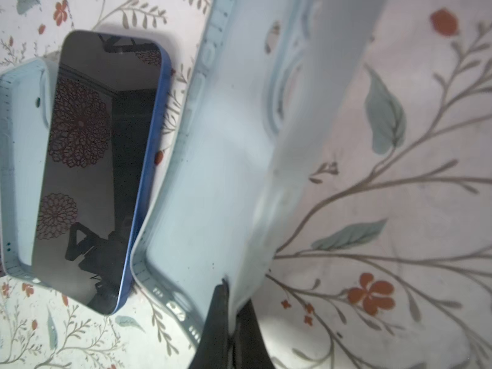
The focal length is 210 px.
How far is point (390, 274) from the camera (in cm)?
8.1
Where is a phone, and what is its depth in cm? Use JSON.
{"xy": [114, 72], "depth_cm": 11.9}
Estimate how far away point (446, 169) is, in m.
0.074
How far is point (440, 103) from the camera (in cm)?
7.4
